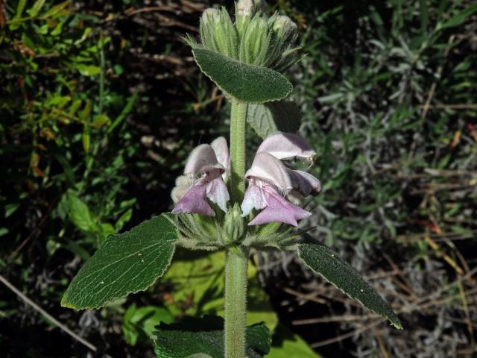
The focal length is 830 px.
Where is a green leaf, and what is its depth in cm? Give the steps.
Position in the image: (124, 265)
Opposite edges: (62, 305), (174, 229)
Size in pixels = √((174 - 62)² + (305 - 229)²) = 135 px
Real size ≈ 4.1 cm
Distance from the camera = focal length · real size / size in pixels = 830 · 4.1 / 135 = 25.2 cm
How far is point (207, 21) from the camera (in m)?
0.251
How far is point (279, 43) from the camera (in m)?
0.253
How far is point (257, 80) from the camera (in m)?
0.223
